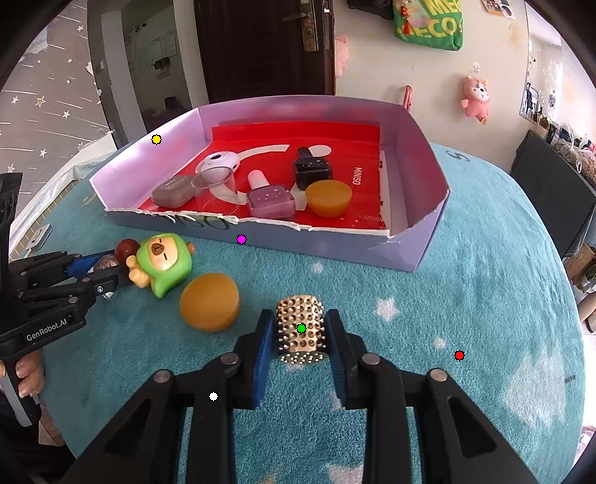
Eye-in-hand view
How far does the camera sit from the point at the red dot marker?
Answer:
About 10.0 cm
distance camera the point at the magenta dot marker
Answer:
About 15.6 cm
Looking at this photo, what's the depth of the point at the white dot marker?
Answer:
About 5.7 cm
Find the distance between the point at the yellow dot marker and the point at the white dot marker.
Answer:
About 30.9 cm
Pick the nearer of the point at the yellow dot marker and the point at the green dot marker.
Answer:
The point at the green dot marker
